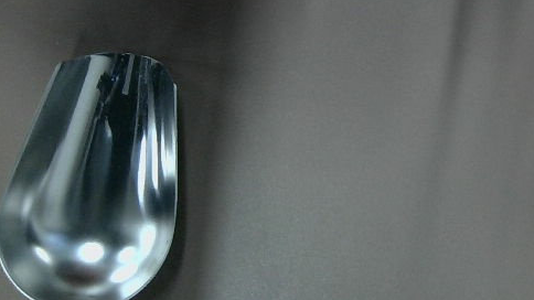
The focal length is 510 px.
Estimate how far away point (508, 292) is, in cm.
34.2
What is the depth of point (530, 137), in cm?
33.5
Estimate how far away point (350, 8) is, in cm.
32.3
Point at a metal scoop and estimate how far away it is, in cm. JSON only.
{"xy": [85, 223], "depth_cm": 30.0}
